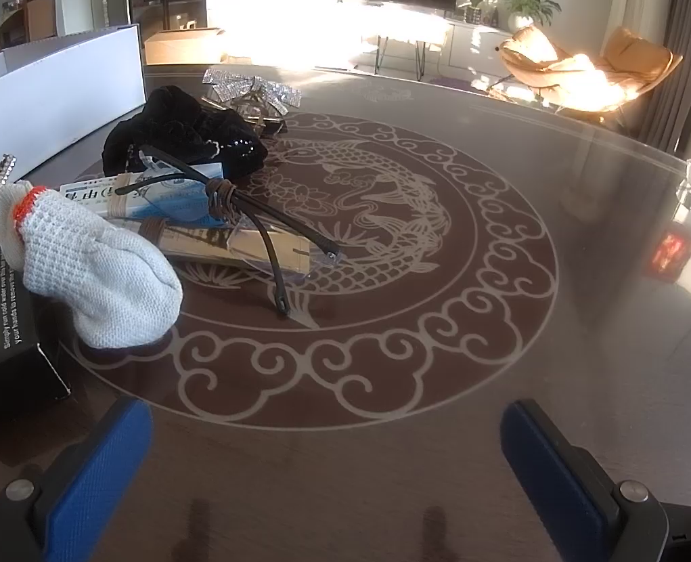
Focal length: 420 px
Query: How far away does the spot at (554, 82) sit from the point where this was shot? Use m.
Result: 1.46
Query: Is the distance from the camera to the spot at (535, 57) smaller than the distance from the camera to the spot at (599, 31)? Reply YES or NO.
Result: YES
Query: Please tell me the depth of the spot at (72, 282) as seen from the camera. Use m.
Result: 0.14
Query: When you look at this photo, can you tell me which of the two, the spot at (135, 405) or the spot at (675, 386), is positioned farther away from the camera that took it?
Result: spot at (675, 386)
